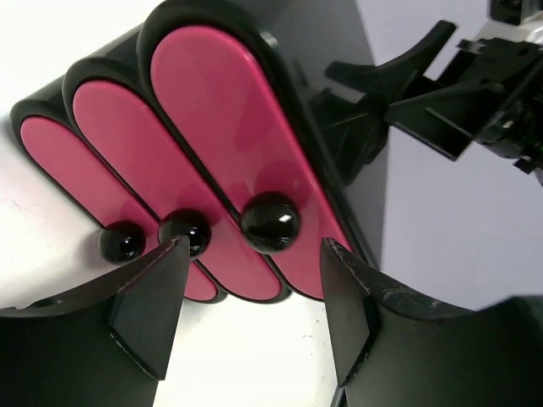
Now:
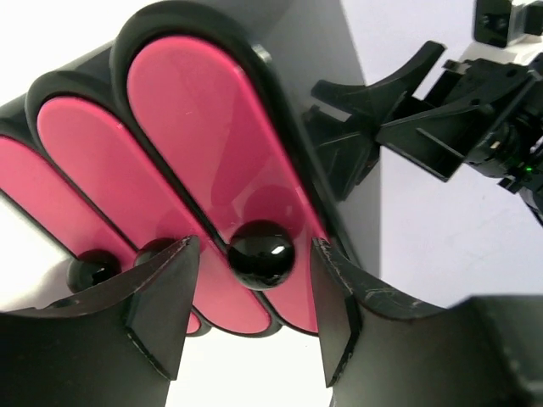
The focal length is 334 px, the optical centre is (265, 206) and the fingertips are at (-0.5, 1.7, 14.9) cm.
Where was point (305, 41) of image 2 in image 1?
[313, 26]
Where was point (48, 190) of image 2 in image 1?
[81, 165]
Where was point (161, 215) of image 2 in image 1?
[181, 188]
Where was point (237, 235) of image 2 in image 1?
[249, 205]
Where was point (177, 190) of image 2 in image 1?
[196, 165]
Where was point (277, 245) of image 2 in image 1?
[283, 214]
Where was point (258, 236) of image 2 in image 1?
[267, 206]
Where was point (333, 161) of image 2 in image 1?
[342, 141]
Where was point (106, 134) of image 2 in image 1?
[133, 114]
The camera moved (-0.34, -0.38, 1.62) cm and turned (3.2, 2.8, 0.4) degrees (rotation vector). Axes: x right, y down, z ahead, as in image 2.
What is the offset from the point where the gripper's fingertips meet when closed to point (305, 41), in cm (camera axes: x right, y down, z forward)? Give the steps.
Match in image 1: (313, 26)
Lens distortion: small
With the camera's turn undone = (313, 26) rotated by (-3.2, -2.8, -0.4) degrees = (294, 50)
Parallax in x = 294 - 305 = -11 px
Pixels from centre = 294 - 265 = 29 px
Depth = (focal length * move right - pixels from centre * move ahead) / parallax = (334 * (-0.34) - 29 * 1.62) / (-11) = (-113.56 - 46.98) / (-11) = -160.54 / (-11) = 14.6 cm
Right of the camera = (x - centre x) * depth / focal length = (305 - 265) * 14.6 / 334 = 1.7 cm
Down from the camera = (y - centre y) * depth / focal length = (41 - 206) * 14.6 / 334 = -7.2 cm
From the fingertips = (right, down, depth) - fingertips = (1.7, -7.2, 14.6) - (-0.5, 1.7, 14.9) = (2.2, -8.9, -0.3) cm
Between the fingers? no
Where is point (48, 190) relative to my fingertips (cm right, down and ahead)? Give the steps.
Match in image 1: (81, 165)
Lens distortion: small
With the camera's turn undone = (81, 165) rotated by (-3.2, -2.8, -0.4) degrees = (60, 184)
Parallax in x = 60 - 48 = 12 px
Pixels from centre = 60 - 265 = -205 px
Depth = (focal length * move right - pixels from centre * move ahead) / parallax = (334 * (-0.34) - (-205) * 1.62) / 12 = (-113.56 - (-332.1)) / 12 = 218.54 / 12 = 18.2 cm
Right of the camera = (x - centre x) * depth / focal length = (48 - 265) * 18.2 / 334 = -11.8 cm
Down from the camera = (y - centre y) * depth / focal length = (190 - 206) * 18.2 / 334 = -0.9 cm
From the fingertips = (right, down, depth) - fingertips = (-11.8, -0.9, 18.2) - (-0.5, 1.7, 14.9) = (-11.3, -2.6, 3.3) cm
Between the fingers? no
